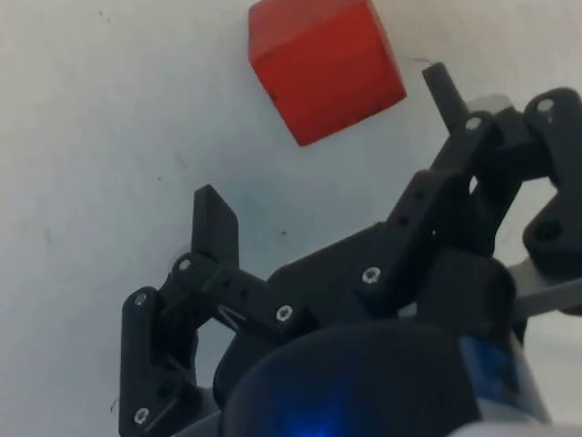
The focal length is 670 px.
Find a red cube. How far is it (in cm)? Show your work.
Location: (321, 57)
Opposite edges: (262, 83), (379, 24)
Span in the image = sqrt((379 - 262)^2 + (83 - 24)^2) = 131 px
Actual span: about 5.0 cm
Distance = focal length * actual span / span in the image = 670 * 5.0 / 131 = 25.6 cm
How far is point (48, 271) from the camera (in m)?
0.412
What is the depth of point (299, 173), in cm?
36.0
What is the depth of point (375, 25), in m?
0.250
